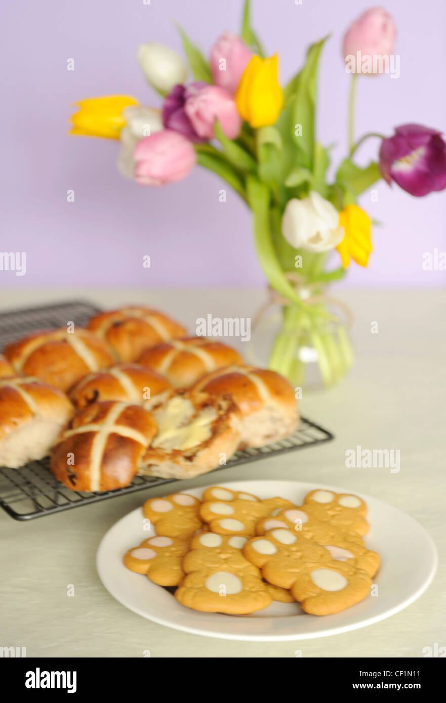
farther one between the glass vase seen at (305, 343) and the hot cross bun seen at (103, 447):
The glass vase.
camera range gap the point at (247, 101) over the white plate seen at (279, 618):
0.250 m.
the bunny paw cookie seen at (307, 571) observed depth:
0.937 m.
Euclidean distance the bunny paw cookie seen at (307, 571) to the glass vase seen at (305, 343):
0.422 m.
depth at the point at (88, 391):
1.156 m.
estimated depth of the point at (310, 214):
1.153 m.
